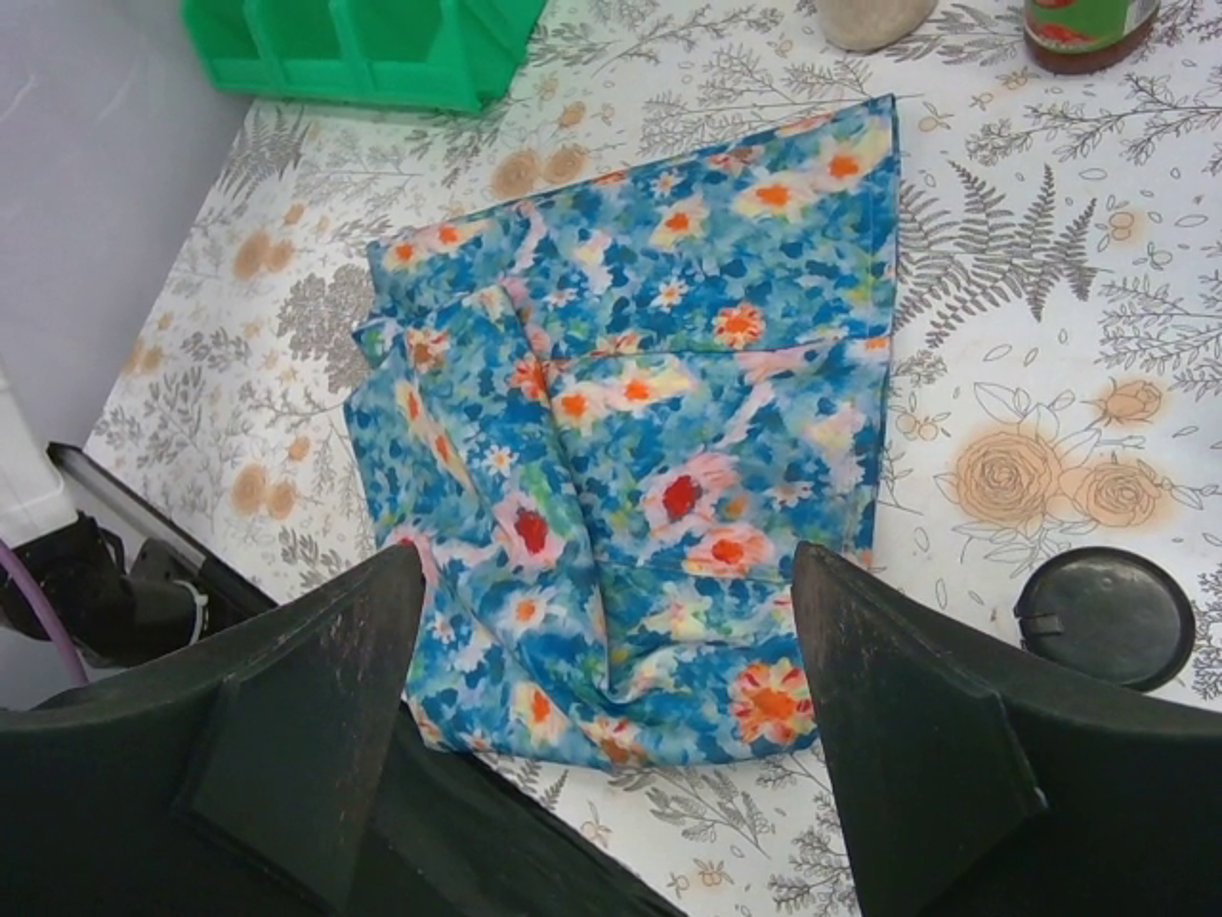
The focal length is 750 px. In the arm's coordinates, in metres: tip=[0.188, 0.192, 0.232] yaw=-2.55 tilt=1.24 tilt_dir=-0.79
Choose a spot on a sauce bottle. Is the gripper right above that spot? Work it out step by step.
Sauce bottle: pixel (1075, 37)
Going straight down, the gripper lands at: (847, 649)
Error right in the picture ≈ 0.131 m
Error up in the picture ≈ 0.258 m
Picture right, in the arm's axes = (cos(yaw), sin(yaw)) = (cos(-2.55), sin(-2.55)) = (-0.830, -0.558)
Picture up, in the arm's axes = (-sin(yaw), cos(yaw)) = (0.558, -0.830)
Move = error right · picture right + error up · picture up = 0.131 · (-0.830, -0.558) + 0.258 · (0.558, -0.830) = (0.035, -0.287) m
Goal = tip + move = (0.188, 0.192) + (0.035, -0.287) = (0.223, -0.095) m
Length of the move = √(0.035² + (-0.287)²) = 0.289 m
Lined up (within 0.02 m)? 0.289 ≥ 0.02, so no
